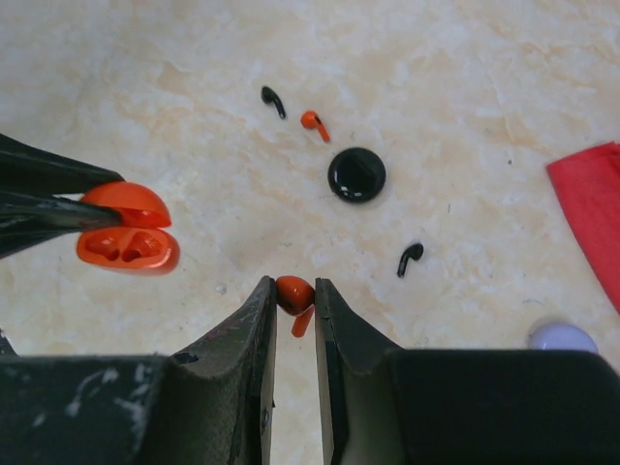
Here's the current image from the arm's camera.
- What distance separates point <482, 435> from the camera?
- 3.0 cm
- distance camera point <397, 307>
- 31.3 cm
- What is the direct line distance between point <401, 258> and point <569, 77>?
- 23.8 cm
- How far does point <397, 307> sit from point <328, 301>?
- 21.3 cm
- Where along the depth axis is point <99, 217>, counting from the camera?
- 17.2 cm
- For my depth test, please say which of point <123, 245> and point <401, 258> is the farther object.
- Point <401, 258>
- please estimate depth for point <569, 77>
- 35.1 cm
